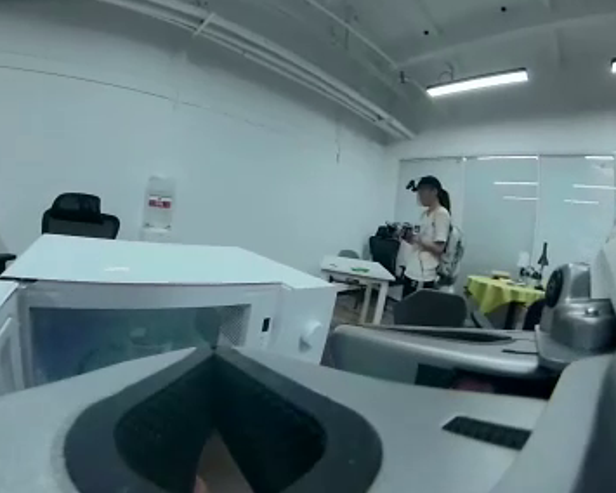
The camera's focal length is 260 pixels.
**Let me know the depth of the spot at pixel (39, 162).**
roughly 125.7 centimetres

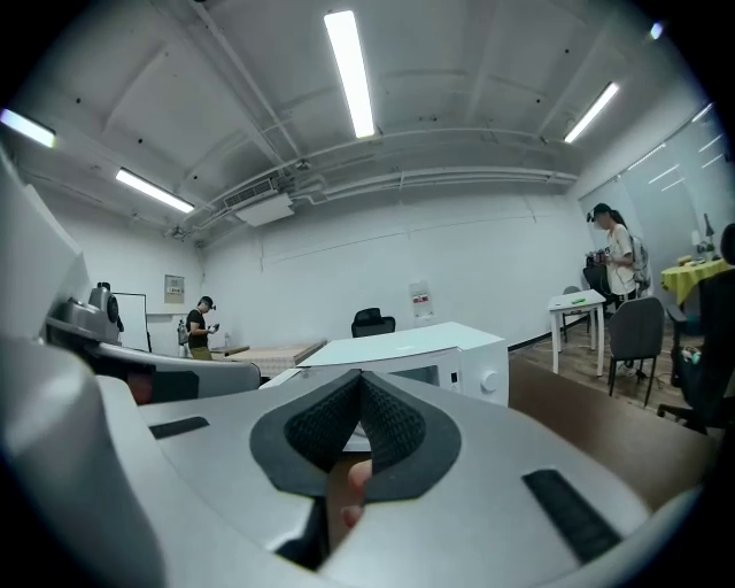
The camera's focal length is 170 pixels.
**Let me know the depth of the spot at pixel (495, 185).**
roughly 236.1 centimetres

